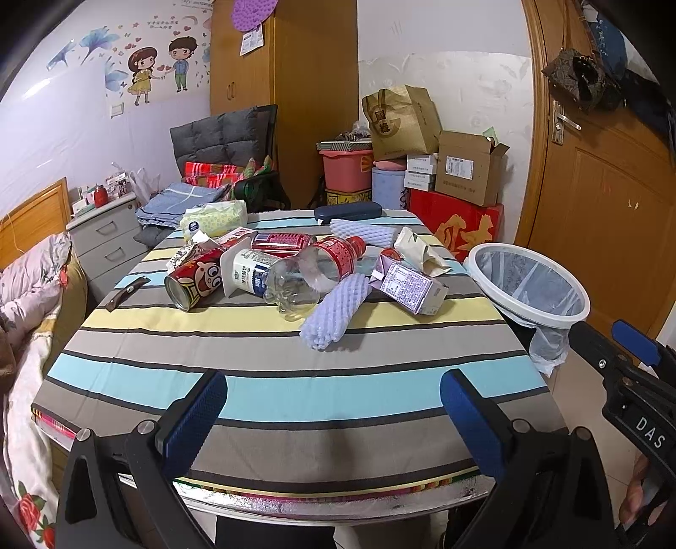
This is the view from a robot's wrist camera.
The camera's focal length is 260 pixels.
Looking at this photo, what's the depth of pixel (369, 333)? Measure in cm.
24.9 cm
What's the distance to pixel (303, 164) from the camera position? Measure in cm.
111.2 cm
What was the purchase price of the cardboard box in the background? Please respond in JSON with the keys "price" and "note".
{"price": null, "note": "The price of the cardboard box cannot be determined from the photo."}
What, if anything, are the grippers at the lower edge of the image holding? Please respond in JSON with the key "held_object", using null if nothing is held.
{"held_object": null}
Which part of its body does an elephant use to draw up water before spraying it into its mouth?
Its trunk.
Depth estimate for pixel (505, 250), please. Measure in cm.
42.6 cm
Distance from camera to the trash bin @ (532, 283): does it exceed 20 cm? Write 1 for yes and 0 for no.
1
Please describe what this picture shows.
The picture shows a room in which a table with a striped cloth holds an assortment of empty-looking cans, bottles and packaging, with open gripper jaws in the foreground and a bed, a chair, boxes and a door around it.
